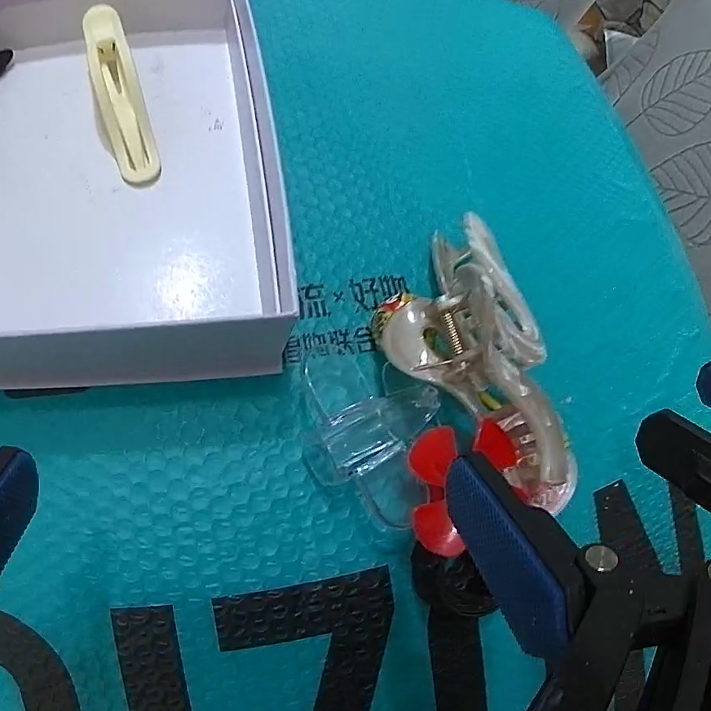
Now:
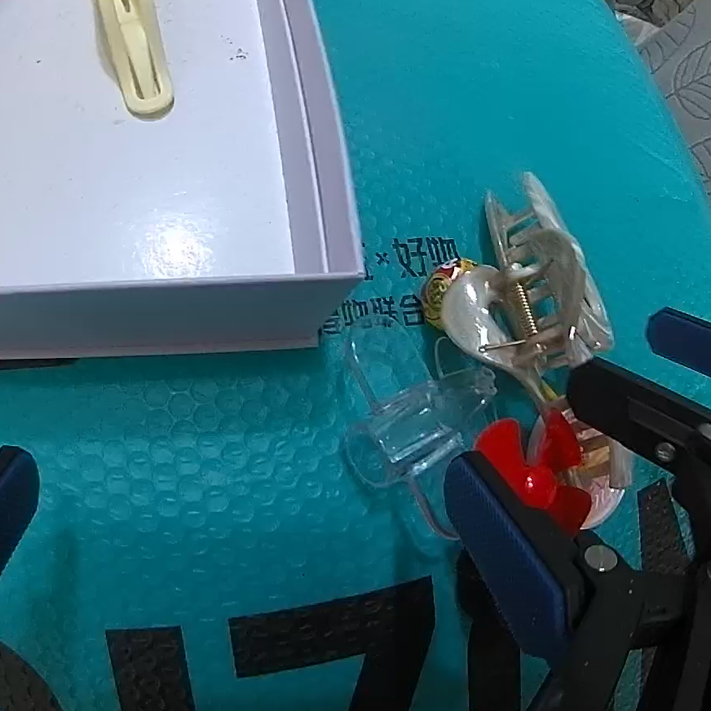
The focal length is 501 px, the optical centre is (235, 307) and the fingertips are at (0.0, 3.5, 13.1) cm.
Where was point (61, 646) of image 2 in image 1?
[72, 623]
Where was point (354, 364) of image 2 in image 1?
[308, 386]
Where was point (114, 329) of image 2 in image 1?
[113, 363]
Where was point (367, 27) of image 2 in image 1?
[331, 88]
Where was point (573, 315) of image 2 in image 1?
[489, 335]
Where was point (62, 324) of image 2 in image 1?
[72, 359]
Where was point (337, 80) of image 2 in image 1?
[299, 144]
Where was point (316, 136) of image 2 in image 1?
[271, 199]
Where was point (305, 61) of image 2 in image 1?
[263, 134]
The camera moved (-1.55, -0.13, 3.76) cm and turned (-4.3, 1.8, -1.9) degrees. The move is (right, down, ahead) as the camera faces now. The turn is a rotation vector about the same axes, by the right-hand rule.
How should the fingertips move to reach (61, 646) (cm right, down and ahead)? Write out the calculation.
Match in image 1: (72, 623)
Lens distortion: too large to triangulate
Depth ≈ 12.8 cm
Right of the camera ≈ -5.6 cm
Down from the camera ≈ 11.0 cm
From the fingertips = (right, down, depth) − fingertips = (-5.6, 11.0, 12.8) − (0.0, 3.5, 13.1) = (-5.6, 7.5, -0.3) cm
If I closed now, would that point be between the fingertips? no
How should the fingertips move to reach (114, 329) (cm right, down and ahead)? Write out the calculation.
Match in image 1: (113, 363)
Lens distortion: small
Without the rotation = (113, 363) rotated by (4.3, -1.8, 1.9) degrees = (96, 321)
Disparity in x = 96 − 114 = -18 px
Pixels from centre = 96 − 235 = -139 px
Depth = (focal length × move right − pixels from centre × move ahead) ÷ disparity = (501 × (-1.55) − (-139) × 3.76) ÷ (-18) = (-776.55 − (-522.64)) ÷ (-18) = -253.91 ÷ (-18) = 14.1 cm
Right of the camera = (x − centre x) × depth ÷ focal length = (114 − 235) × 14.1 ÷ 501 = -3.4 cm
Down from the camera = (y − centre y) × depth ÷ focal length = (329 − 307) × 14.1 ÷ 501 = 0.6 cm
From the fingertips = (right, down, depth) − fingertips = (-3.4, 0.6, 14.1) − (0.0, 3.5, 13.1) = (-3.4, -2.9, 1.0) cm
If I closed now, would that point be between the fingertips? no
